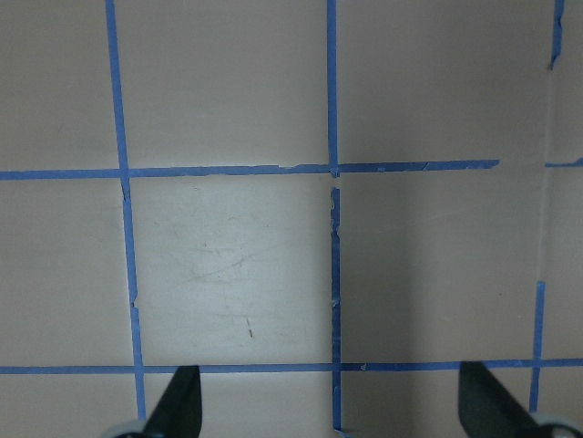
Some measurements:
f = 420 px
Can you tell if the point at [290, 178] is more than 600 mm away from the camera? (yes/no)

No.

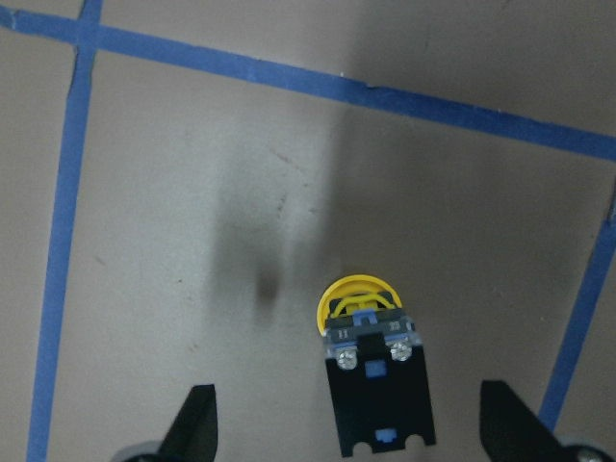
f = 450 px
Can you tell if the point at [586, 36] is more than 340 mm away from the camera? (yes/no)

No.

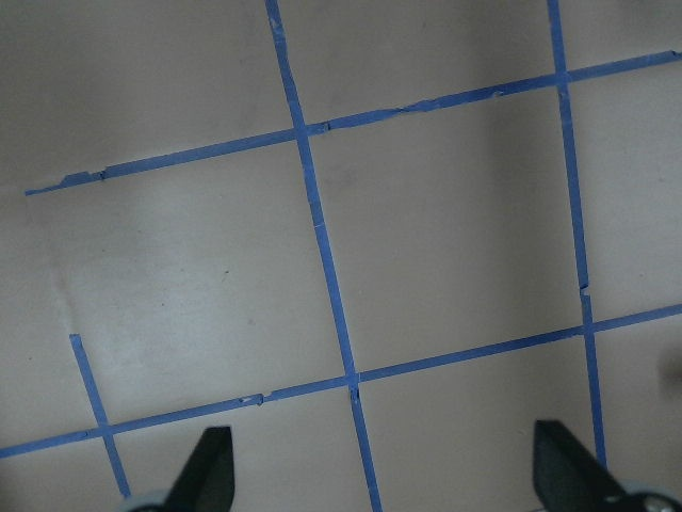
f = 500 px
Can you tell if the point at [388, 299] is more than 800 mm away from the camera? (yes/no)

No.

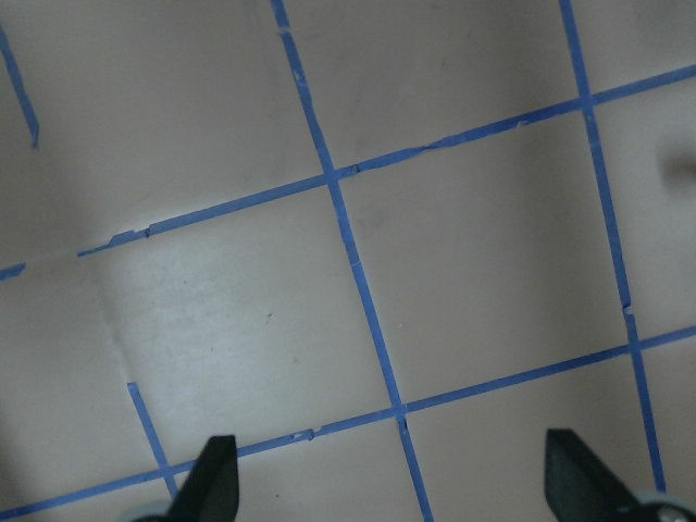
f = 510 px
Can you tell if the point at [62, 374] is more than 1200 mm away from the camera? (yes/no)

No.

